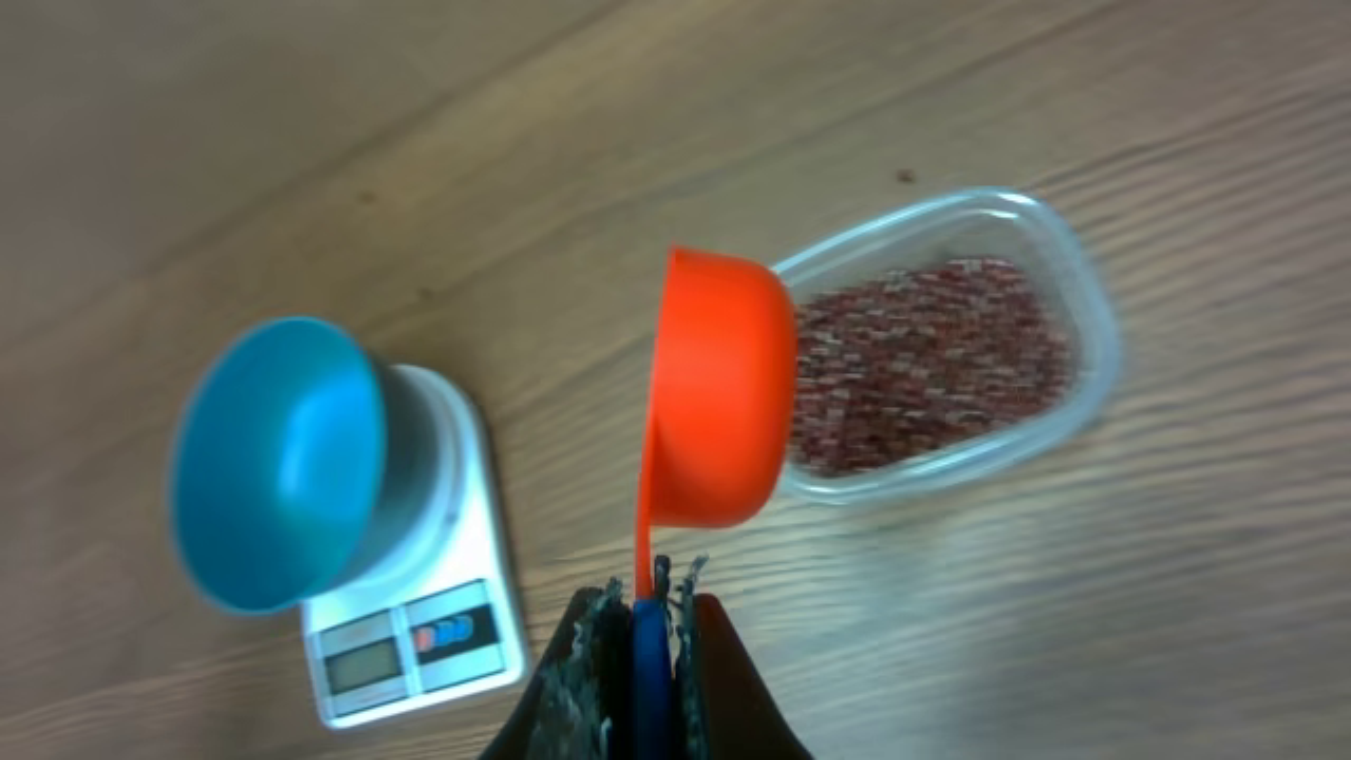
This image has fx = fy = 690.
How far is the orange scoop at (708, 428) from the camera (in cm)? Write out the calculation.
Actual span ≈ 2.6 cm
Endpoints: (648, 422), (787, 438)
Apparent span = sqrt((787 - 648)^2 + (438 - 422)^2) = 140 px
Depth = focal length * actual span / apparent span = 690 * 2.6 / 140 = 12.8 cm
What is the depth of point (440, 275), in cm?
50.4
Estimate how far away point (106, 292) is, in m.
0.666
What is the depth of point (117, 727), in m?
0.525
